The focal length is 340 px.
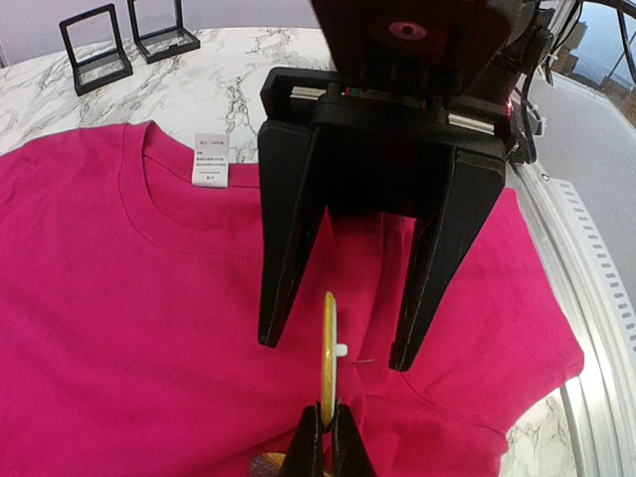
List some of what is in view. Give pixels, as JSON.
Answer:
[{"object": "round brooch", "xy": [329, 343]}]

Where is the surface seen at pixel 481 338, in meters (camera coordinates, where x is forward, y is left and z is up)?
(0.180, -0.094, -0.056)

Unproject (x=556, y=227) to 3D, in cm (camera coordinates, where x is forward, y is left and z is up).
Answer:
(25.3, -21.0, 1.6)

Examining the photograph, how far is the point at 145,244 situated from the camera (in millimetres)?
184

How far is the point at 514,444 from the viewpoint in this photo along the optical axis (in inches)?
5.84

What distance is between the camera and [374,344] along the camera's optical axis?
16.6 centimetres

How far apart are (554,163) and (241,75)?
0.355m

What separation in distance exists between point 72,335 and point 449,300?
0.222 m

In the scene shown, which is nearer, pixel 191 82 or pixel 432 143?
pixel 432 143

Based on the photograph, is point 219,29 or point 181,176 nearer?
point 181,176

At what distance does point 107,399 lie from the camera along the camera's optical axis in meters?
0.133

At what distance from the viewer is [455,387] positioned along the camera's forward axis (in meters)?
0.162

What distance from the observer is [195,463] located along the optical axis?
121 millimetres

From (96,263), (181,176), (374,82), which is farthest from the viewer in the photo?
(181,176)

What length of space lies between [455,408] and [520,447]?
5.5cm

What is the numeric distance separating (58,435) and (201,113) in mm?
264

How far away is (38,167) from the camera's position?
0.207 metres

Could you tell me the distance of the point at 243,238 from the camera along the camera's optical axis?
193 millimetres
